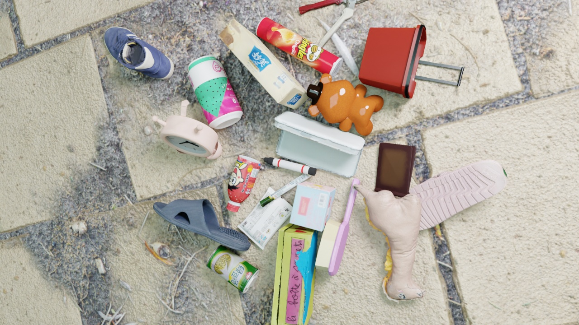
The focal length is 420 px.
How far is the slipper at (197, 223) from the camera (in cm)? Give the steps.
Edges: (154, 203), (251, 244)
True size parallel to the image plane ≈ 26.2 cm
Size in pixels = √((251 - 154)² + (244 - 203)²) = 105 px
Distance from the camera = focal length × true size / size in pixels = 420 × 26.2 / 105 = 104.8 cm
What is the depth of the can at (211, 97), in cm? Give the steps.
Edges: (198, 57), (229, 126)
True size parallel to the image plane ≈ 18.5 cm
Size in pixels = √((229 - 198)² + (126 - 57)²) = 76 px
Distance from the camera = focal length × true size / size in pixels = 420 × 18.5 / 76 = 102.2 cm
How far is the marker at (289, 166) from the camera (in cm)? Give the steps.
Edges: (263, 158), (316, 172)
True size parallel to the image plane ≈ 13.2 cm
Size in pixels = √((316 - 263)² + (172 - 158)²) = 55 px
Distance from the camera = focal length × true size / size in pixels = 420 × 13.2 / 55 = 100.8 cm
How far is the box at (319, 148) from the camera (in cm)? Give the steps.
Edges: (274, 125), (360, 154)
True size parallel to the image plane ≈ 20.9 cm
Size in pixels = √((360 - 274)² + (154 - 125)²) = 91 px
Distance from the camera = focal length × true size / size in pixels = 420 × 20.9 / 91 = 96.5 cm
